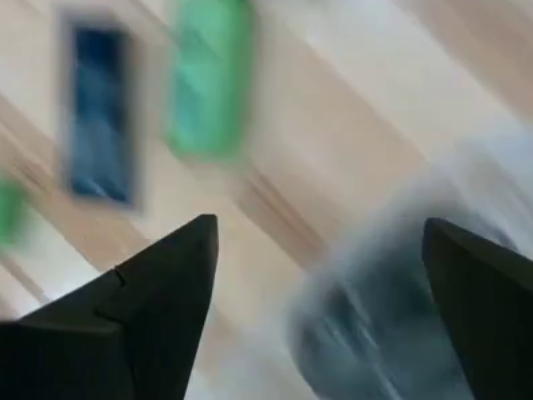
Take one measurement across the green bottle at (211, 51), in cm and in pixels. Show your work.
Real size ≈ 3.6 cm
Endpoints: (174, 48), (249, 55)
Size in pixels = sqrt((249 - 174)^2 + (55 - 48)^2) = 75 px
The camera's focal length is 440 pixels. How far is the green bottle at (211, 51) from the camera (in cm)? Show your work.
Distance = focal length * real size / size in pixels = 440 * 3.6 / 75 = 21.1 cm
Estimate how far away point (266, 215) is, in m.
0.238
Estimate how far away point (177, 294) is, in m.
0.078
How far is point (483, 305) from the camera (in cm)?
8.0
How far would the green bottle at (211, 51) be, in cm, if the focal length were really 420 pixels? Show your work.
Distance = focal length * real size / size in pixels = 420 * 3.6 / 75 = 20.2 cm
